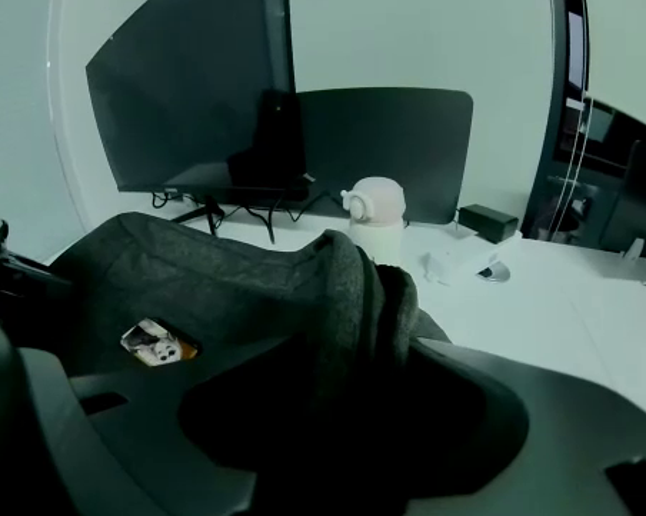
Operator: From where the camera stands, is the point at (445, 46) or the point at (200, 80) closer?
Robot: the point at (200, 80)
Operator: whether the point at (225, 169) is farther from the viewer than the point at (530, 345)
Reply YES or NO.
Robot: YES
Operator: Which of the point at (498, 155) or the point at (216, 83) is the shorter distance from the camera?
Robot: the point at (216, 83)
Operator: Now find how far the point at (216, 83) is from the point at (200, 80). Report lengths in centimeters.
Robot: 3.1 cm
Operator: Please tell me the depth of the point at (396, 47) as seen from the camera. Report lengths in centimeters.
Robot: 34.3 cm
